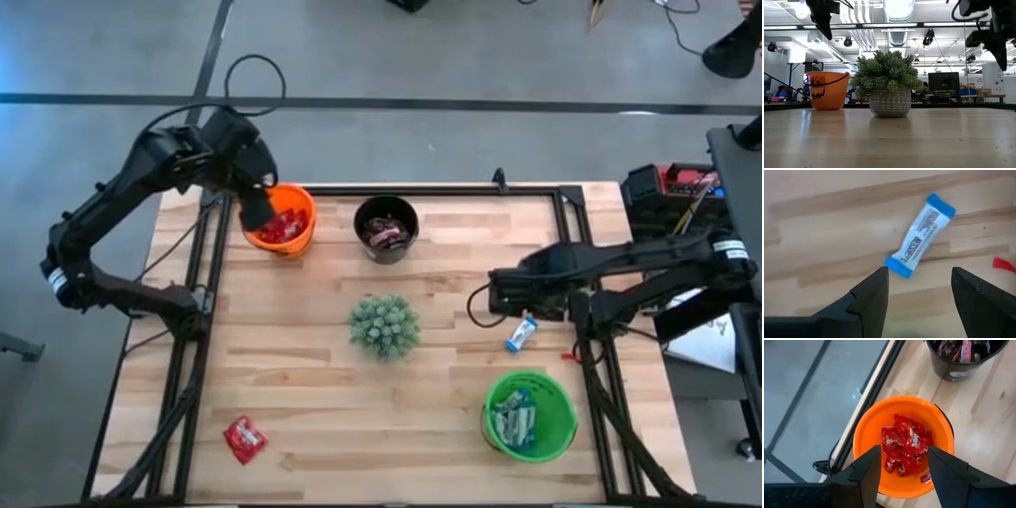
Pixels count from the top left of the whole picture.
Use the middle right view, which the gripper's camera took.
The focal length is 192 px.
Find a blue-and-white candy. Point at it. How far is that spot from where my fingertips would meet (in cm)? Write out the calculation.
Where the fingertips would meet: pixel (925, 278), depth ≈ 10.9 cm
Blue-and-white candy: pixel (920, 242), depth ≈ 20.5 cm
Forward = object depth - fingertip depth = 20.5 - 10.9 = 9.6 cm
Right of the fingertips ≈ 0.3 cm
Down from the fingertips ≈ -2.2 cm
Straight-line distance = √(forward² + right² + down²) = √(9.6² + 0.3² + (-2.2)²) = 9.9 cm
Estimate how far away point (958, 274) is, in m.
0.094
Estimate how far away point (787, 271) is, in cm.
22.5
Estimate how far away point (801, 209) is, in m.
0.201
